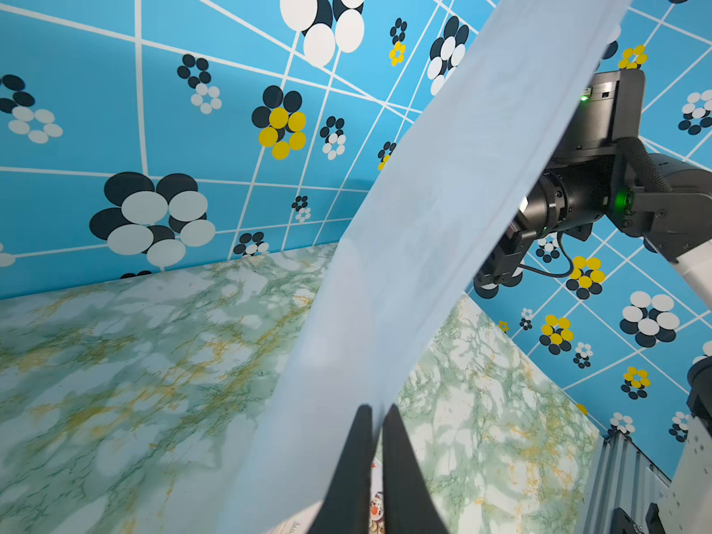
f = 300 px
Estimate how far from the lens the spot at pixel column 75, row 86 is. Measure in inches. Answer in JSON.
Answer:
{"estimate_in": 12.9}
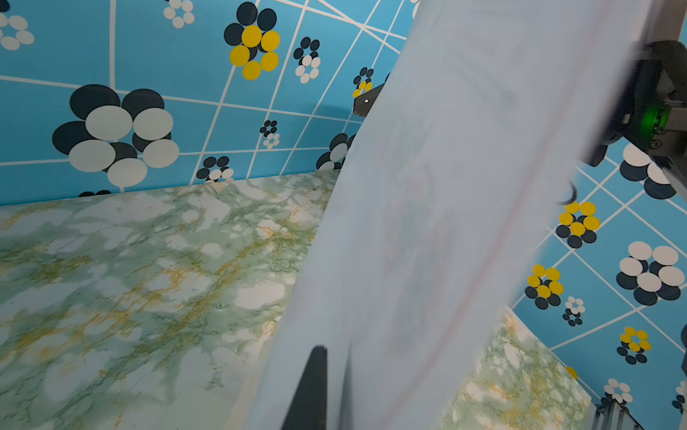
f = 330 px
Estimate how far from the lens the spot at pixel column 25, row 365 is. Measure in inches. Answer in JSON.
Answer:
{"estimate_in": 13.5}
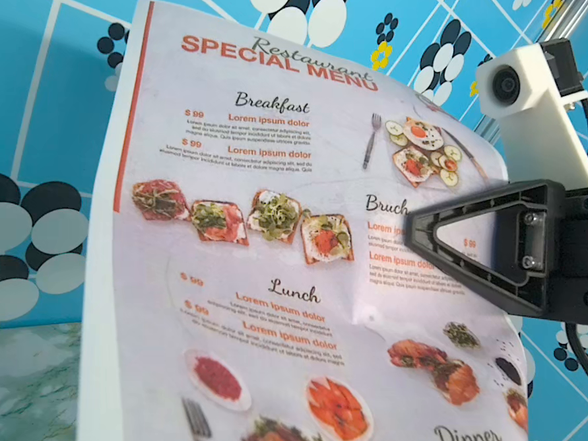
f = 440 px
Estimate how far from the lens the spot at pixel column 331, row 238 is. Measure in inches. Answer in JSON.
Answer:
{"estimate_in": 8.0}
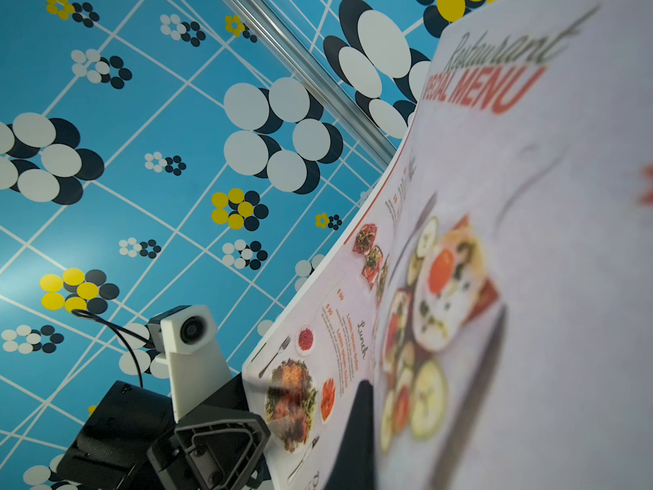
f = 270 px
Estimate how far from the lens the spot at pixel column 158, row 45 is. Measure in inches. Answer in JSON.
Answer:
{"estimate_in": 19.2}
